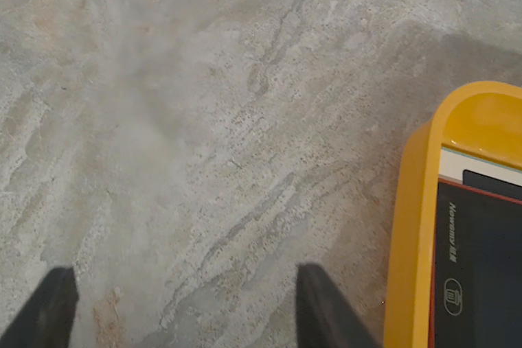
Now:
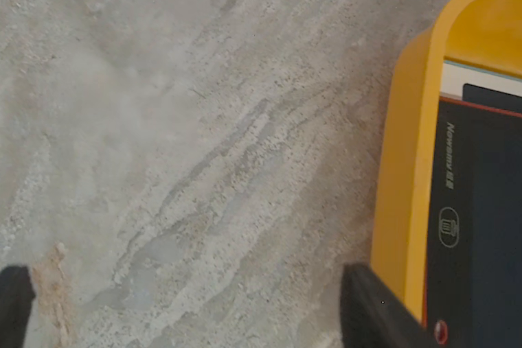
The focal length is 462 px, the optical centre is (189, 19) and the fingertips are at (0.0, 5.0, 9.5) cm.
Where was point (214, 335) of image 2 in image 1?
out of view
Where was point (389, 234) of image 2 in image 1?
[399, 295]
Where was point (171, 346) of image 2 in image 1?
out of view
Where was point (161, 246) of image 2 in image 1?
[201, 297]
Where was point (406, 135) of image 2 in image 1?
[412, 211]
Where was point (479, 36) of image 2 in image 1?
[474, 129]
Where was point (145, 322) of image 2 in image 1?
out of view
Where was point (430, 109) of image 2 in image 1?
[431, 189]
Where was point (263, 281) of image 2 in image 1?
[290, 336]
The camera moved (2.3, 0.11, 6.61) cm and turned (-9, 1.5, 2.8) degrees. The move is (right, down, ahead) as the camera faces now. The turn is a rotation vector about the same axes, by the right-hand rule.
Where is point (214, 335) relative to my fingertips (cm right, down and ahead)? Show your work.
Same point in image 1: out of view, so can't triangulate
Depth by eye ≈ 25.3 cm
Right of the camera ≈ 1.4 cm
Down from the camera ≈ 16.2 cm
Offset = (right, down, depth) − fingertips = (1.4, 16.2, 25.3) − (0.0, 5.0, 9.5) = (1.4, 11.2, 15.8) cm
Would closing now pinch that exact spot? no
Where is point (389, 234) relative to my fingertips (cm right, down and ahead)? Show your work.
Same point in image 1: (399, 295)
Lens distortion: small, but non-square pixels can throw off triangulation
Depth by eye ≈ 23.9 cm
Right of the camera ≈ 10.4 cm
Down from the camera ≈ 10.4 cm
Offset = (right, down, depth) − fingertips = (10.4, 10.4, 23.9) − (0.0, 5.0, 9.5) = (10.4, 5.4, 14.4) cm
Would closing now pinch that exact spot? no
